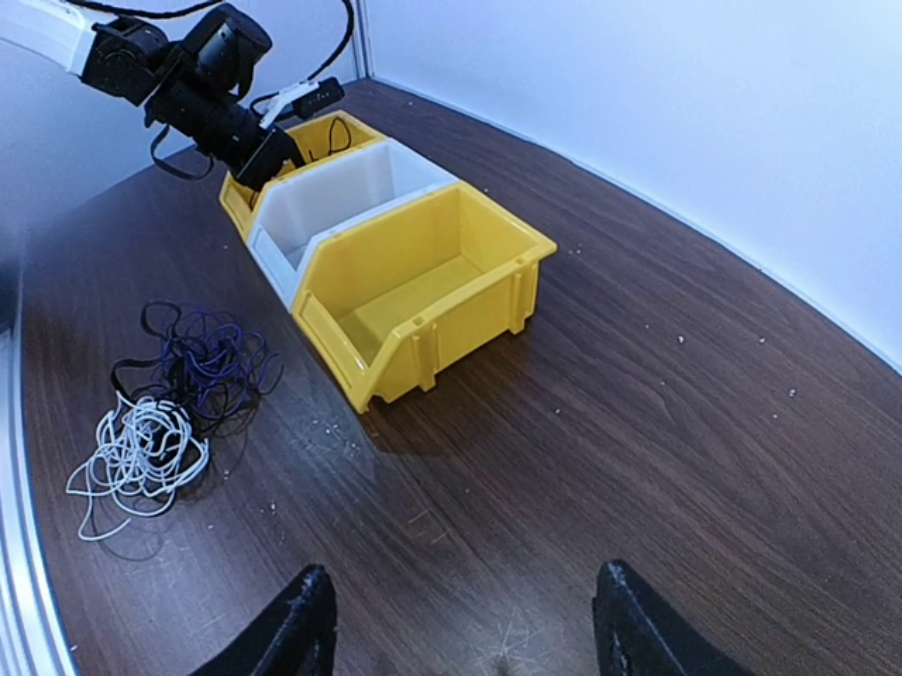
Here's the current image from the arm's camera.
Increasing the gripper's distance from the yellow plastic bin located at (415,288) requires a lateral move to the right.
On the horizontal axis of the image, the white plastic bin located at (314,204) is positioned relative to the gripper on the left.
